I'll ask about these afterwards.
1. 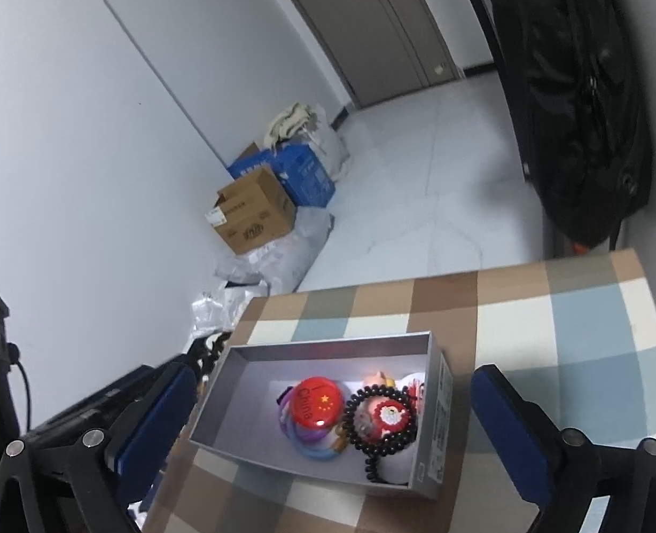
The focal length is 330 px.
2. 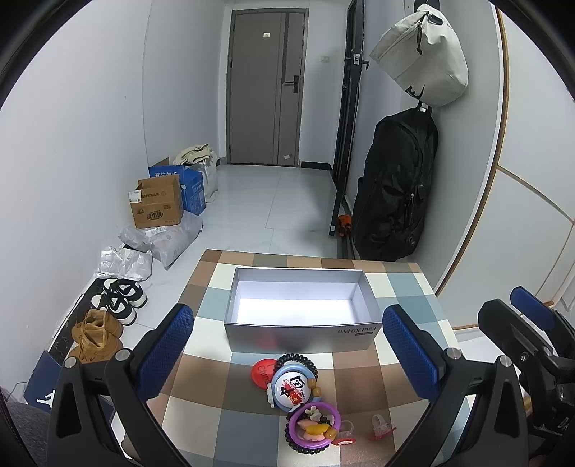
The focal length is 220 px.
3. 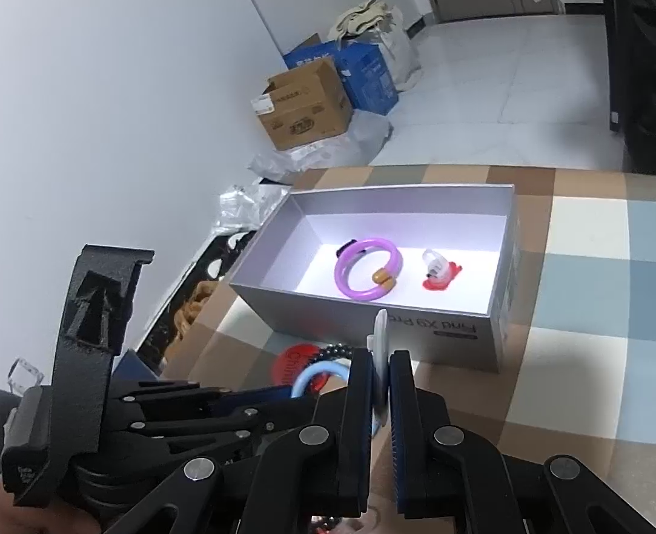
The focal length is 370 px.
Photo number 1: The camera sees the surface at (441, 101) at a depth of 1779 millimeters.
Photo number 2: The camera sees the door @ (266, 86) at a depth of 1992 millimeters.
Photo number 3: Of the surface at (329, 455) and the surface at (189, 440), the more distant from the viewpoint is the surface at (189, 440).
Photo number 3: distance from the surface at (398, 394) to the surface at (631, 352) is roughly 170 millimeters
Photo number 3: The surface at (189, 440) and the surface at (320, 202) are 210 millimeters apart.
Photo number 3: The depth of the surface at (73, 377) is 115 millimeters.
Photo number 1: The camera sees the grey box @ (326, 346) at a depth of 235 millimeters.
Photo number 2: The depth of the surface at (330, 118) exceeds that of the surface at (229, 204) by 579 millimeters.
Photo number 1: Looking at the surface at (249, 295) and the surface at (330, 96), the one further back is the surface at (330, 96).
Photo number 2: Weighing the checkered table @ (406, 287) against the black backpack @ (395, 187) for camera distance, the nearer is the checkered table.
